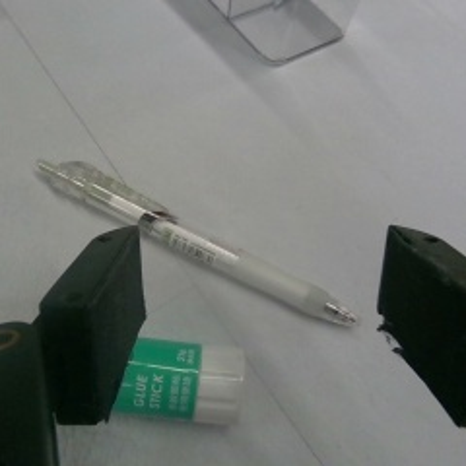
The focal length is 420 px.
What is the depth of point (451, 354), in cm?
7.5
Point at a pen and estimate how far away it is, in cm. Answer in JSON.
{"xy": [74, 179], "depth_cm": 18.0}
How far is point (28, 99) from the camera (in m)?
0.205
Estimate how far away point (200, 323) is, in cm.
16.6
